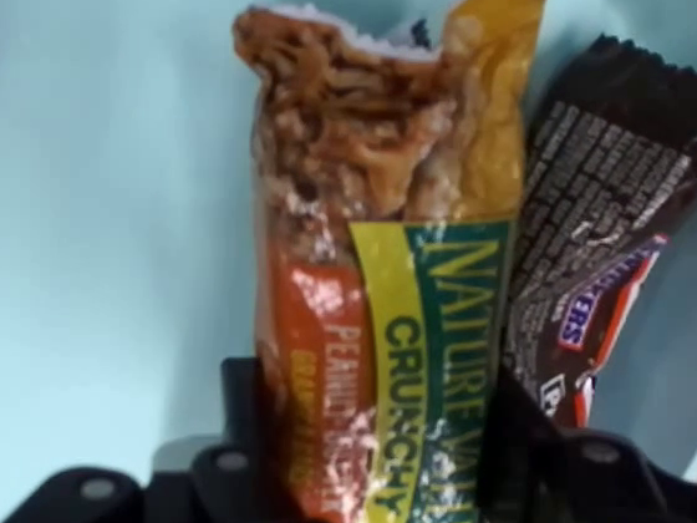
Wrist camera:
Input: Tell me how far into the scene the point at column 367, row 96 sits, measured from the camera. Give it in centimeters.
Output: Roughly 13.0 cm.
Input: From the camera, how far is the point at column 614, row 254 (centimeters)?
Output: Roughly 17.0 cm.
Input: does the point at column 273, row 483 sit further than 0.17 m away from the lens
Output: No.
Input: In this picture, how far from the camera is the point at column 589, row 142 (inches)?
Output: Roughly 6.7 in.
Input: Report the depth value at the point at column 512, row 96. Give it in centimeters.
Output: Roughly 13.4 cm.
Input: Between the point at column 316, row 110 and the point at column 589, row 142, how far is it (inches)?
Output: Roughly 2.4 in.
